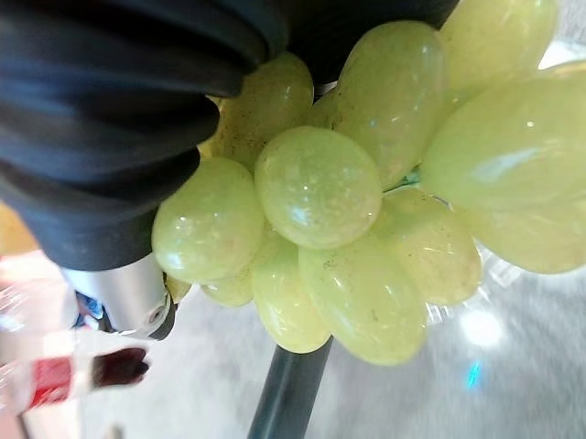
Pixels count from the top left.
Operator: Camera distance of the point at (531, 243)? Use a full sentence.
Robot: Relative to the camera, the point at (531, 243) sits at a depth of 7.0 centimetres.
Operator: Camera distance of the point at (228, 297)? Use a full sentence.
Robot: Relative to the camera, the point at (228, 297) sits at a depth of 10.4 centimetres.
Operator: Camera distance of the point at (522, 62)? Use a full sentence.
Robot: Relative to the camera, the point at (522, 62) sits at a depth of 6.3 centimetres.
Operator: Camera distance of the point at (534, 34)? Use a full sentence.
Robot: Relative to the camera, the point at (534, 34) sits at a depth of 6.0 centimetres.
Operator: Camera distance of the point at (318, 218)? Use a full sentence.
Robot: Relative to the camera, the point at (318, 218) sits at a depth of 6.4 centimetres.
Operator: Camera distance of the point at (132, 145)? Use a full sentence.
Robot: Relative to the camera, the point at (132, 145) sits at a depth of 5.0 centimetres.
